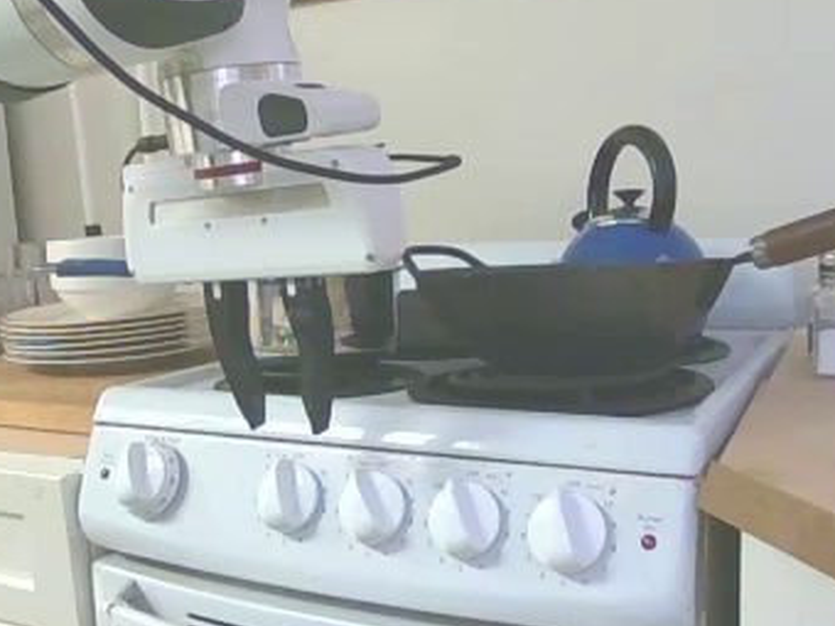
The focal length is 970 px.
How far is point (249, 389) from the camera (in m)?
0.630
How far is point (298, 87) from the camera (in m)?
0.571
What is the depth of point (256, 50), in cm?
55.5
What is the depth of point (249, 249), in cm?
59.0
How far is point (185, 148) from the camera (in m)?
0.568
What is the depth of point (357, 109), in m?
0.553
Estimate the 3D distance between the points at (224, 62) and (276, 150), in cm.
5.7
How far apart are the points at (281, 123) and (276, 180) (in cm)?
4.0
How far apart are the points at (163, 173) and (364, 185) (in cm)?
15.1
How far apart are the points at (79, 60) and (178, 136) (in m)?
0.080
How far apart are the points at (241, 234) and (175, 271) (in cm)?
6.2
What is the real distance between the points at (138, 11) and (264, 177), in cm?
13.0
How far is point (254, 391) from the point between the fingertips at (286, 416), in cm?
2.7
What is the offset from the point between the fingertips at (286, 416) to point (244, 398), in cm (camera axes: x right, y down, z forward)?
-2.7, -1.1, 0.0
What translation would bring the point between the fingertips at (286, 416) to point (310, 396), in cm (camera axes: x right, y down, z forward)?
1.8, -1.5, -2.7
